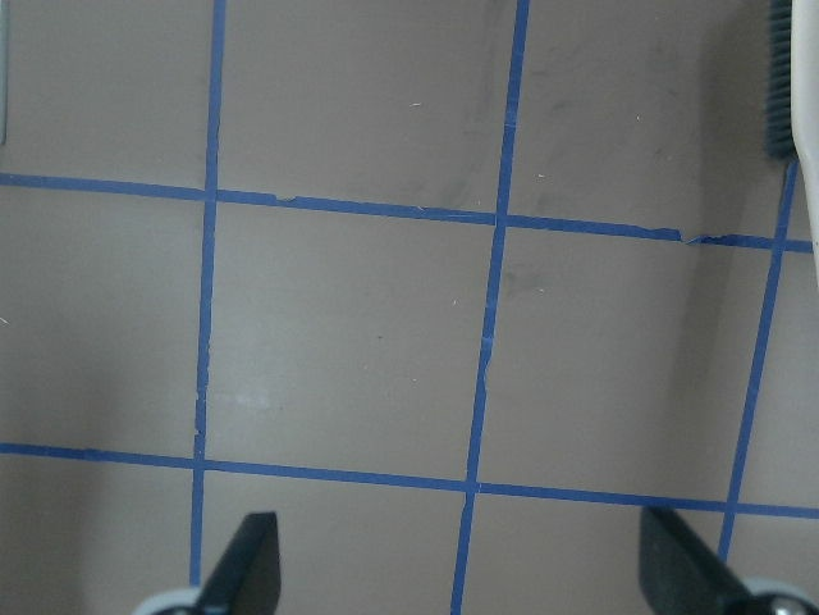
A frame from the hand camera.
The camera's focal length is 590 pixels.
Input: How far ahead of the fingertips, along the approach axis, is the brush handle at <800, 122> (metres)? Tell me briefly.
Output: About 0.298 m along the axis.
Input: How far must the end effector travel sideways and vertically to aim directly at the brush handle at <800, 122> (metres)? Answer in a sentence.
Output: Go 0.273 m right and 0.166 m up.
